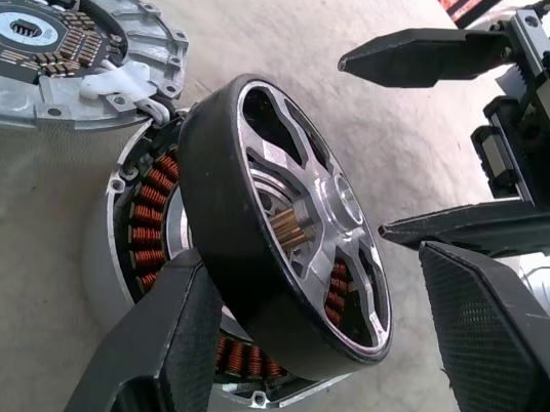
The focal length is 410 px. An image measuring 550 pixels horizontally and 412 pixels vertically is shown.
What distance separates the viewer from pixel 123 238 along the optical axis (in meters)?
0.112

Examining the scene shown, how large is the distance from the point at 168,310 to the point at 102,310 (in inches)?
2.16

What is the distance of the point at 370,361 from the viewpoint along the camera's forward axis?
0.090 meters

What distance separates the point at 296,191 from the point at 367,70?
0.088 metres

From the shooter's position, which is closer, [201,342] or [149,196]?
[201,342]

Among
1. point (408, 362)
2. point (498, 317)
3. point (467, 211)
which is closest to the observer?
point (498, 317)

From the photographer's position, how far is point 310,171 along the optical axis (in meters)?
0.124

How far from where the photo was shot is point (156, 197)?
12.2cm

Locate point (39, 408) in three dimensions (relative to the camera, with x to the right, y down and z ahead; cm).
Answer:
(-6.0, 5.2, 10.1)

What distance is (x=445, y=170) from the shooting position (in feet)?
1.091

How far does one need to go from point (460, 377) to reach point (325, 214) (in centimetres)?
5.6

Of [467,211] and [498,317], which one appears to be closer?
[498,317]

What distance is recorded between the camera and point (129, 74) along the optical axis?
5.44 inches

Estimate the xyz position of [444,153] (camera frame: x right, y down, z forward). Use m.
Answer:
(0.146, -0.046, 0.347)

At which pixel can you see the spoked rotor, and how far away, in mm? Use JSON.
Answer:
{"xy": [268, 229], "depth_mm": 76}

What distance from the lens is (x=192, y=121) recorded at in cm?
9.8

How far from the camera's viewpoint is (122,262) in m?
0.108

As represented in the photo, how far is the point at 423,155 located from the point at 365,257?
20.7cm
